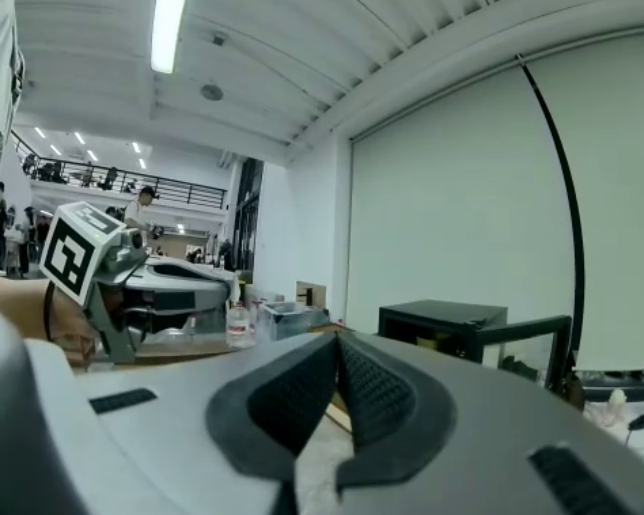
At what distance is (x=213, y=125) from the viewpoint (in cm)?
224.9

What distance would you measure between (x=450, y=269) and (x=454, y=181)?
62.8 cm

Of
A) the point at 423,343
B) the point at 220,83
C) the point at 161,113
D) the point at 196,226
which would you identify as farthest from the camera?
the point at 196,226

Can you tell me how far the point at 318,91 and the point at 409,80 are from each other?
1002 millimetres

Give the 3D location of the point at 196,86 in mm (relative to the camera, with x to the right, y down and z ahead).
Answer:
(-1421, -1800, 1606)

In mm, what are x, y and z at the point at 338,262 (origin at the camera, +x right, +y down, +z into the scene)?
(167, 56, 2032)

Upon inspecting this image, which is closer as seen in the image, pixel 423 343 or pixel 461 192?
pixel 423 343

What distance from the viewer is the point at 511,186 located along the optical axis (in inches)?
35.82

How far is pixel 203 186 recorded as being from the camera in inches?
277.10

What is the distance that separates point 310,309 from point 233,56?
8.214 ft

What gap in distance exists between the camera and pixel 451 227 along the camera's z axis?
1246 mm

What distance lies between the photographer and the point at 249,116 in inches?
85.83

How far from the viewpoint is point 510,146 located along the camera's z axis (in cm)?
88.0

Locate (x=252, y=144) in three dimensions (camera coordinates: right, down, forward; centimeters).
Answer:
(-103.2, -158.9, 261.7)

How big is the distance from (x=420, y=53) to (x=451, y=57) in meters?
0.278

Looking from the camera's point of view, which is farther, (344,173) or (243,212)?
(243,212)

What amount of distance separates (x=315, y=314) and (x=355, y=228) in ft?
2.989

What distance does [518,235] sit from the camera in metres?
0.901

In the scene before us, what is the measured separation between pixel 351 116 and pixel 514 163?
1.563 metres

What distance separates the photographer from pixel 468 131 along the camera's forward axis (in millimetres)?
1093

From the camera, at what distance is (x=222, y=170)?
7296 millimetres

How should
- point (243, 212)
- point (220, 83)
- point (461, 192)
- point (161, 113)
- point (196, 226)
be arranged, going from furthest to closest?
point (196, 226), point (243, 212), point (161, 113), point (220, 83), point (461, 192)

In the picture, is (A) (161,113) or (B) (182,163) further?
(B) (182,163)
